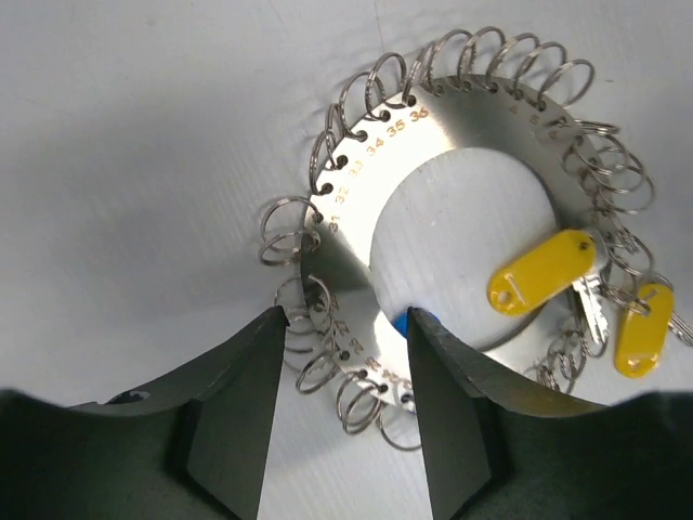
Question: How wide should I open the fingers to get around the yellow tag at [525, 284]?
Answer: Probably around 0.8 inches.

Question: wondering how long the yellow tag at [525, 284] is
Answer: Looks like 2.0 inches.

